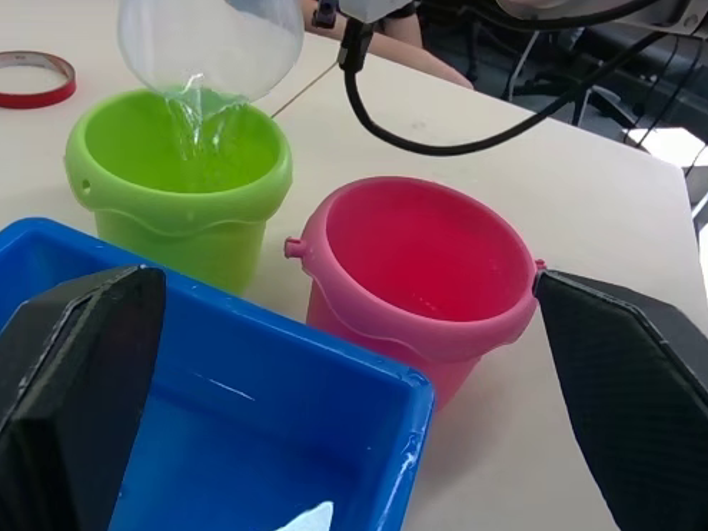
between the green bucket near (178, 181) and pixel (640, 351) which is further from camera
Tell me briefly.
The green bucket near (178, 181) is further away.
Is pixel (348, 322) more distant from the camera than 600 mm? Return a boolean.
False
Check whether the distance from the camera to pixel (371, 361) is below 560 mm. Return a boolean.
True
Out of pixel (385, 311) and pixel (671, 368), which one is the farther away? Tell me briefly.
Pixel (385, 311) is the farther one.
does pixel (248, 148) sit closer to the lens than pixel (80, 235) does
Return a boolean.
False
